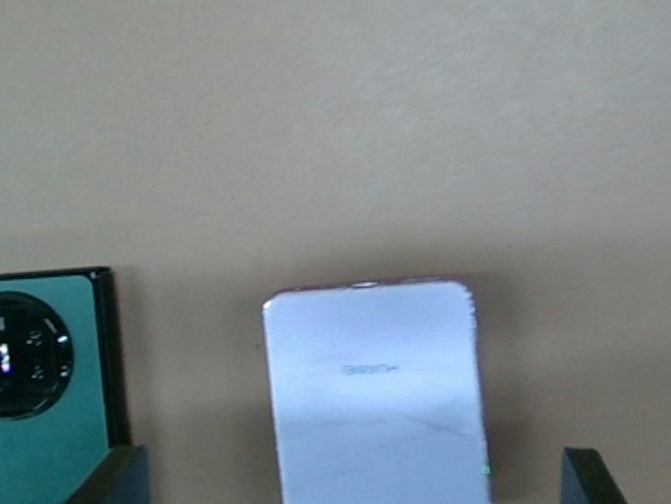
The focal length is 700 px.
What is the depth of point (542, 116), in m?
0.254
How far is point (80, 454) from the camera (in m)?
0.255
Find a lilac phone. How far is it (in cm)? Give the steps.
Position in the image: (378, 402)
Opposite edges: (272, 414), (481, 394)
Apparent size = √((481 - 272)² + (414 - 394)²) = 210 px
Actual size ≈ 7.5 cm
Depth = focal length · actual size / apparent size = 700 · 7.5 / 210 = 25.0 cm
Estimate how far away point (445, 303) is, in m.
0.245
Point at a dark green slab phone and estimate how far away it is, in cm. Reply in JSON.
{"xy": [17, 418], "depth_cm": 25.5}
